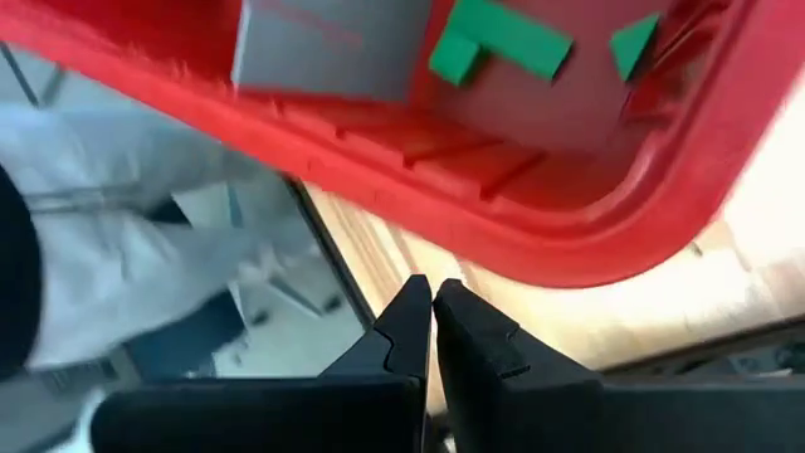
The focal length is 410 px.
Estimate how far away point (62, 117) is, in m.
0.686
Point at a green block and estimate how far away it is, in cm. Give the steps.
Pixel: (454, 57)
Edges: (443, 78), (465, 37)
Span in pixels = √((465 - 443)² + (78 - 37)²) = 47 px
True span ≈ 3.1 cm
Distance = focal length · true span / span in pixels = 410 · 3.1 / 47 = 27.0 cm
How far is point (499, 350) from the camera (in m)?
0.066
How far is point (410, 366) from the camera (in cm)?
6.1
